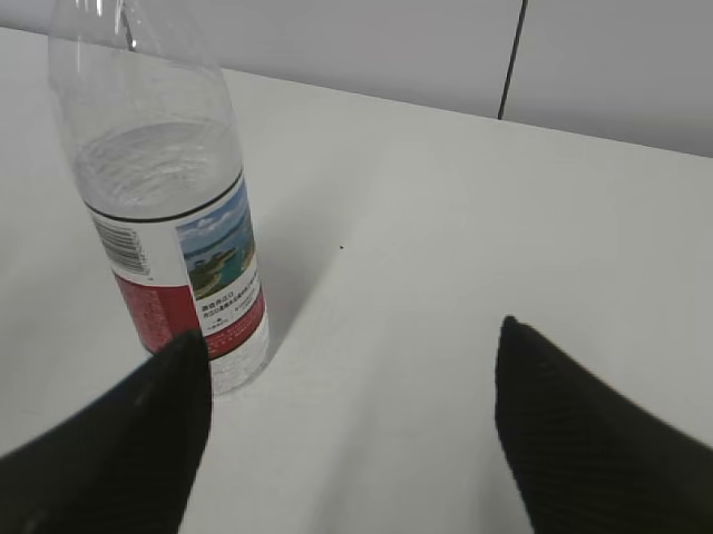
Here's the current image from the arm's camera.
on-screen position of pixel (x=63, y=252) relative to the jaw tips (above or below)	above
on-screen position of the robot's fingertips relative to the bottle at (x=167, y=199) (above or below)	below
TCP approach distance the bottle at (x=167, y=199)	10.1 centimetres
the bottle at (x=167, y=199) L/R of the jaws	left
